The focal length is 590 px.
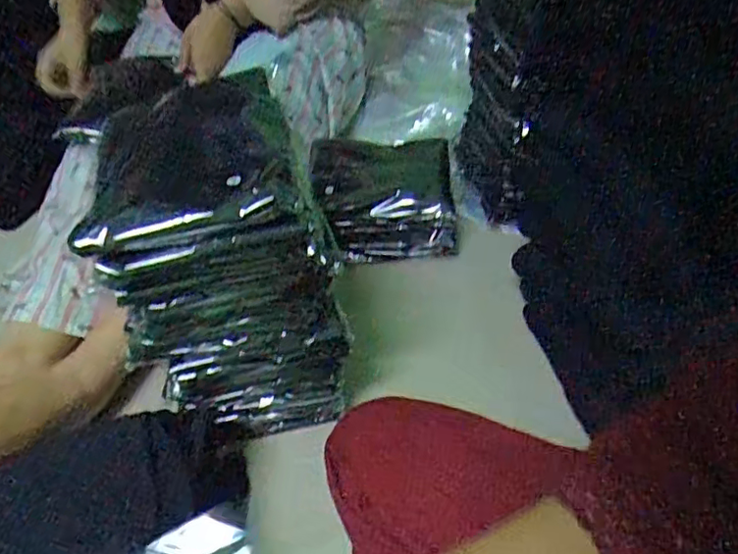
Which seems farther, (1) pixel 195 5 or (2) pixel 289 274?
(1) pixel 195 5

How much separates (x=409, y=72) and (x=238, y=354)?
762 millimetres

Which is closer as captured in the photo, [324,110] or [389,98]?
[324,110]

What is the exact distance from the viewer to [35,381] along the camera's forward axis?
0.626 metres

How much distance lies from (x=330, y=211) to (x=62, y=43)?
0.565 meters

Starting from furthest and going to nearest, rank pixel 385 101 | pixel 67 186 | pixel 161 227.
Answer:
pixel 385 101
pixel 67 186
pixel 161 227

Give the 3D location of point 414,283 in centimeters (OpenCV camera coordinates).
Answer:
(6.2, 0.9, 80.2)

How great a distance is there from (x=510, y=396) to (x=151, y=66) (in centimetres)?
72.0

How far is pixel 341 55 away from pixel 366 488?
28.46 inches

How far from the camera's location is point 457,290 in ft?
2.623

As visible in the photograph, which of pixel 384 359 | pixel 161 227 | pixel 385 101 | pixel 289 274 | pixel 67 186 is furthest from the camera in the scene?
pixel 385 101

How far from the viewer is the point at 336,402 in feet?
2.054

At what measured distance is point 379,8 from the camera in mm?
1083

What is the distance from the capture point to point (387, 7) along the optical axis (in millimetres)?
1092

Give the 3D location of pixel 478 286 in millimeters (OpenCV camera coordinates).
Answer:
(147, 13, 793)

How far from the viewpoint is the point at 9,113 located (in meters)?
0.945

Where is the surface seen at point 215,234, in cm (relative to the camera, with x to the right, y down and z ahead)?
(-10.9, -3.0, 41.8)

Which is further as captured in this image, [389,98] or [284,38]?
[389,98]

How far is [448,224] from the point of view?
0.769 metres

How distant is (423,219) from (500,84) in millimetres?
190

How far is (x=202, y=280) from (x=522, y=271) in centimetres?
39.3

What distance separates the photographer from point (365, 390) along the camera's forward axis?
0.668 meters

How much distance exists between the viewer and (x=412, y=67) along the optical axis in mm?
1099
